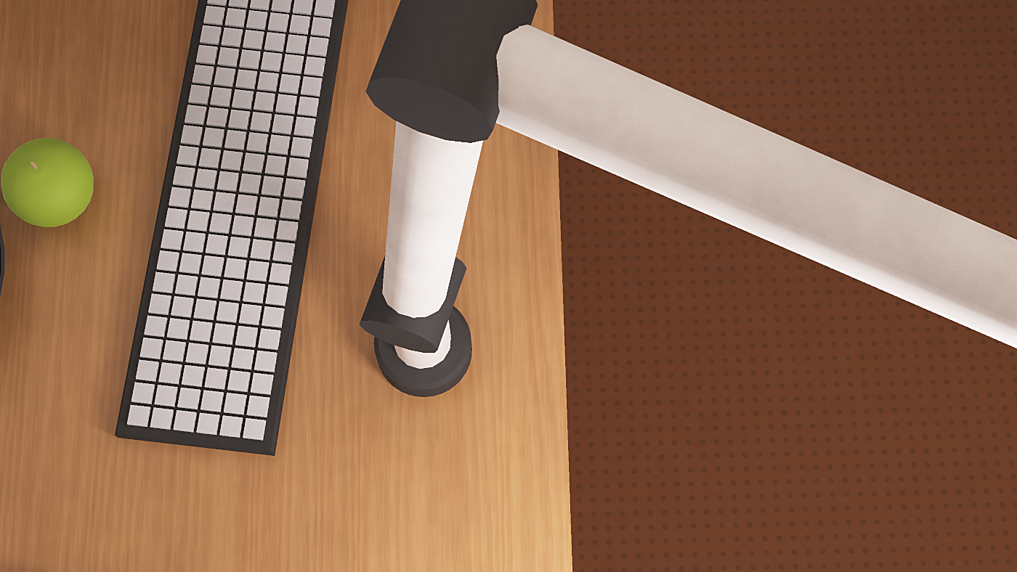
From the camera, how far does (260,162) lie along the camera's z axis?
4.380ft

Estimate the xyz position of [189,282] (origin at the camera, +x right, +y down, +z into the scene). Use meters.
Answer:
(-0.265, -0.003, 1.304)

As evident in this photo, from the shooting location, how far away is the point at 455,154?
789 millimetres

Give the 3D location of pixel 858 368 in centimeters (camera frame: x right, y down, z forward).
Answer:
(46.1, 10.9, 206.7)

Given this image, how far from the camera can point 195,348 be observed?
1.29 metres

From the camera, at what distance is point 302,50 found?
1365mm

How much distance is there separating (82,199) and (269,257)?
16.1 centimetres

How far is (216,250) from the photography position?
1.31m

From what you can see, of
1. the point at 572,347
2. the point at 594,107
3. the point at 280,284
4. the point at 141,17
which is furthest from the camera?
the point at 572,347

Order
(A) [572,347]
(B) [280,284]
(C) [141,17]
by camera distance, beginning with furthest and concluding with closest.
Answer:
(A) [572,347] > (C) [141,17] > (B) [280,284]

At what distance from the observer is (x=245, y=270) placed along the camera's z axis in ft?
4.30

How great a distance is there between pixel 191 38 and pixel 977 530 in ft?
3.95

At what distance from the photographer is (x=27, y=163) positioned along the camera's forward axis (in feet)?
4.20

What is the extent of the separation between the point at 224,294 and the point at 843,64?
1180 millimetres

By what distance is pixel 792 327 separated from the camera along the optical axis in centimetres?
208.3

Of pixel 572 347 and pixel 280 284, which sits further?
pixel 572 347

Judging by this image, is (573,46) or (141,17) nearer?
(573,46)

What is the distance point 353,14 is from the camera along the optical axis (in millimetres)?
1394

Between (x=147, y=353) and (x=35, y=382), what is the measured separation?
9.9 cm

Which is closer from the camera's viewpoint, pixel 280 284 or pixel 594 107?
pixel 594 107

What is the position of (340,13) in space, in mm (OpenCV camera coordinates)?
(-148, -240, 1379)

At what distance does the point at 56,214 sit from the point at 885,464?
1.17 m

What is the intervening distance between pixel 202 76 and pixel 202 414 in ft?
0.98
